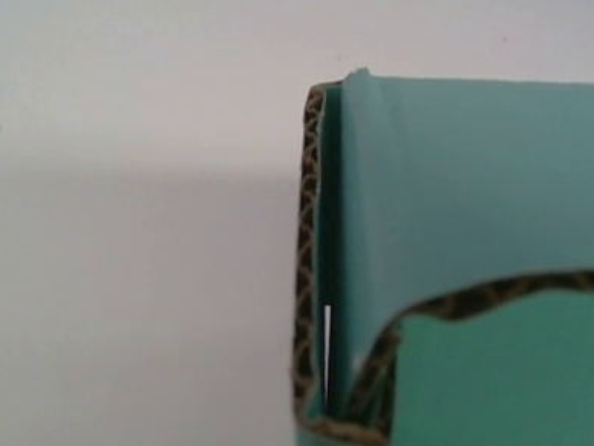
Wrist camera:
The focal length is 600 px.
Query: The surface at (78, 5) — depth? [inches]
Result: 14.0
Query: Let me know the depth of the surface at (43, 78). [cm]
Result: 31.3
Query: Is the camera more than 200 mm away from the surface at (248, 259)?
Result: Yes.
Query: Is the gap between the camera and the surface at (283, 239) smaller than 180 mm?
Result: No.
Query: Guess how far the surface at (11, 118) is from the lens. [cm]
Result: 29.3
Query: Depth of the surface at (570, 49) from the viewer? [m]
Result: 0.427
